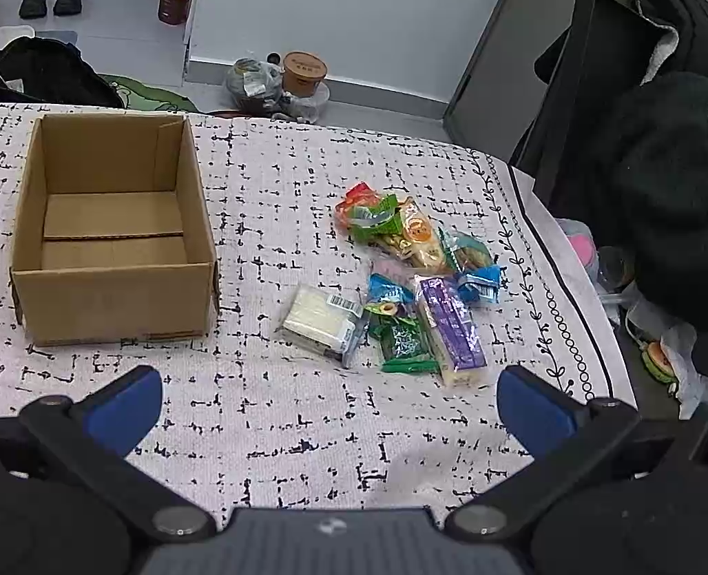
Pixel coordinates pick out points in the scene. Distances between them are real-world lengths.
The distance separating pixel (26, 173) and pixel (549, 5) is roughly 141.6 centimetres.
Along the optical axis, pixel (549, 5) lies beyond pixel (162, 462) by 90.2 centimetres.
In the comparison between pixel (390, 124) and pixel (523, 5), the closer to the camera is pixel (523, 5).
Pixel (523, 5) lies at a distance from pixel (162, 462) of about 157.2 centimetres.
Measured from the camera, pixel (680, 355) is 59.8 centimetres away.
